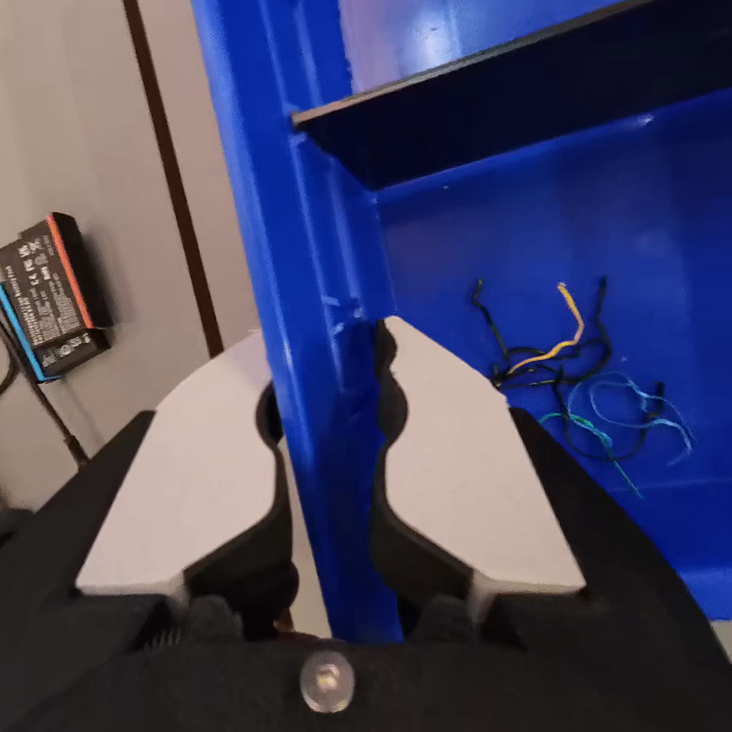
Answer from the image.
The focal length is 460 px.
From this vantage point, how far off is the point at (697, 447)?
Approximately 6.9 in
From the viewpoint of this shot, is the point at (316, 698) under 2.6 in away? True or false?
True
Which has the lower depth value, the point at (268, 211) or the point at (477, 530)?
The point at (477, 530)
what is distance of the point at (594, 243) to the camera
Approximately 6.7 in
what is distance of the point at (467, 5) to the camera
Approximately 6.6 in
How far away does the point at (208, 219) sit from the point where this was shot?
Approximately 7.8 in
